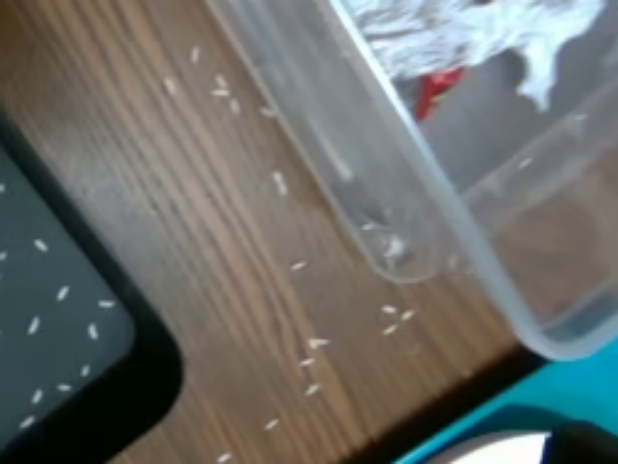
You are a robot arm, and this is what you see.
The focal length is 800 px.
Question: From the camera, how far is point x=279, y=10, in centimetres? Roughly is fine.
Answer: 31 centimetres.

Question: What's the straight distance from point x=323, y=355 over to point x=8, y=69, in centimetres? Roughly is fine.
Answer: 19 centimetres.

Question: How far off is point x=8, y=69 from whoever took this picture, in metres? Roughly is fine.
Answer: 0.28 metres.

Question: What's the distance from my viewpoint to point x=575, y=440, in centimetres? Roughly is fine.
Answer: 10 centimetres.

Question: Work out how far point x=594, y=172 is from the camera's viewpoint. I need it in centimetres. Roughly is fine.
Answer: 39 centimetres.

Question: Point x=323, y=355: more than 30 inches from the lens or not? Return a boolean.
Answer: False

